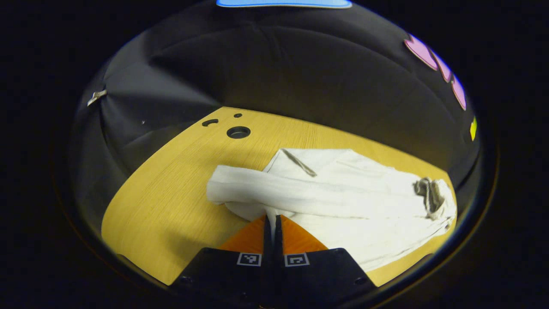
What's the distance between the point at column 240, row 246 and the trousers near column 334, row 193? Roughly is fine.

Straight line: 14 cm.

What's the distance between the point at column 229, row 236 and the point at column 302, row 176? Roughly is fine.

Straight line: 13 cm.

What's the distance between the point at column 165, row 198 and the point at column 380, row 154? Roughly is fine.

Straight line: 43 cm.

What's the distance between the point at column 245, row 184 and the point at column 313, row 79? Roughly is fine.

Straight line: 24 cm.

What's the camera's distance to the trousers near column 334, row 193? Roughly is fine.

It's roughly 16 cm from the lens.

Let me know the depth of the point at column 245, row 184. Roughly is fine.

Approximately 16 cm.

